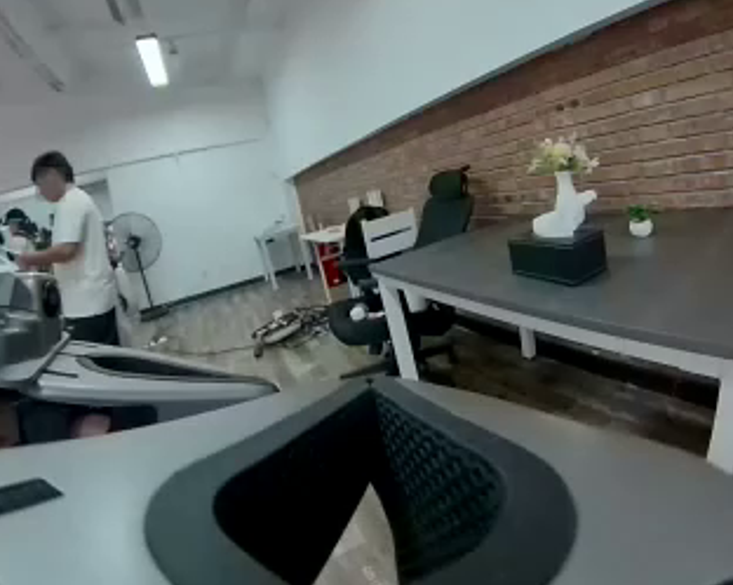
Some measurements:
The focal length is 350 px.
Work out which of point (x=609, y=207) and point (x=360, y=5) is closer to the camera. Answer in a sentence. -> Pretty sure it's point (x=609, y=207).
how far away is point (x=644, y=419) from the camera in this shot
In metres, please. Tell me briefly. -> 1.13 m from the camera.
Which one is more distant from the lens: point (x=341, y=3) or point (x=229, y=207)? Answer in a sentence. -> Point (x=229, y=207) is the farther one.
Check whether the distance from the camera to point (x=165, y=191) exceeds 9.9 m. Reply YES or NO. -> NO
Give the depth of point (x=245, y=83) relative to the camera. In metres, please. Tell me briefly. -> Depth: 4.12 m.
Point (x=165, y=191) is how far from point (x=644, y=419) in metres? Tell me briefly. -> 5.02 m or so.
